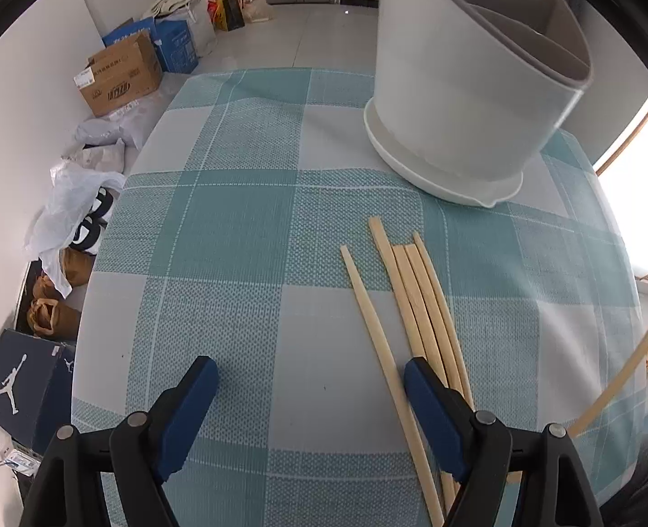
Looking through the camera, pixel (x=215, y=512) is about 80 millimeters away.
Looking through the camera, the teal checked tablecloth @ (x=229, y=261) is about 131 millimeters away.
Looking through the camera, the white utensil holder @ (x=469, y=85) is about 83 millimeters away.
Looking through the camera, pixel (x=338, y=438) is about 100 millimeters away.
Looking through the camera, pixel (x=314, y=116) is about 179 millimeters away.
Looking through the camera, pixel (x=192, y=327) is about 117 millimeters away.
